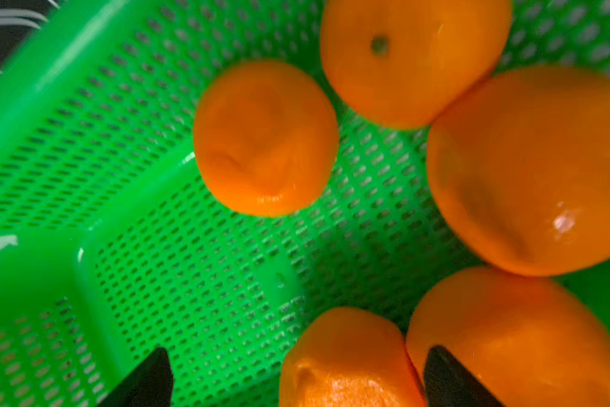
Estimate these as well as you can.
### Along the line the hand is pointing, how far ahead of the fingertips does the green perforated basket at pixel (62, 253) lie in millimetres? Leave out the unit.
118

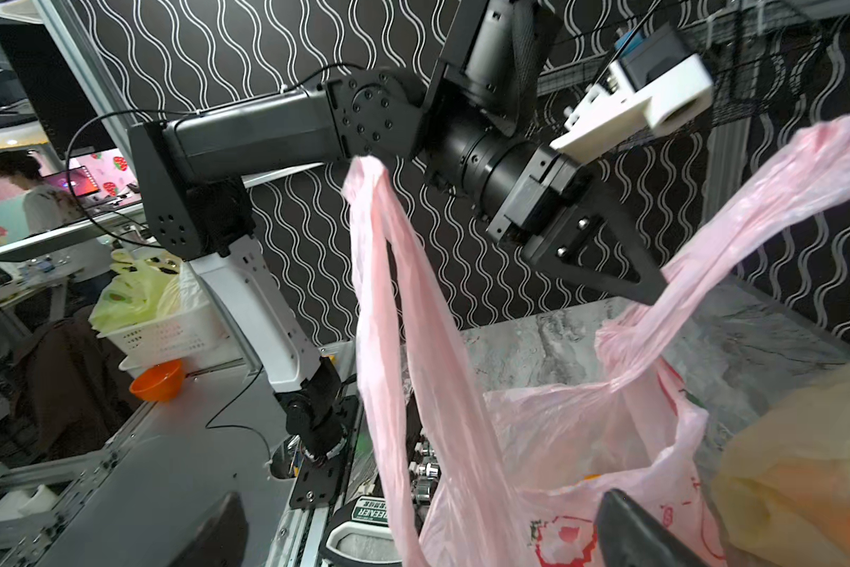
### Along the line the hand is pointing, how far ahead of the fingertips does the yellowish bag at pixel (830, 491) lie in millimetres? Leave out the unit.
138

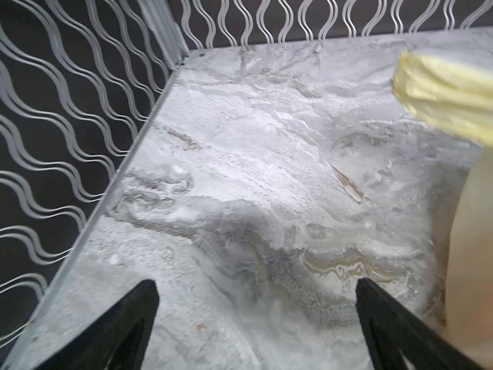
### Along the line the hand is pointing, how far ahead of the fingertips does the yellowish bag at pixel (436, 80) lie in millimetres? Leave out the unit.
50

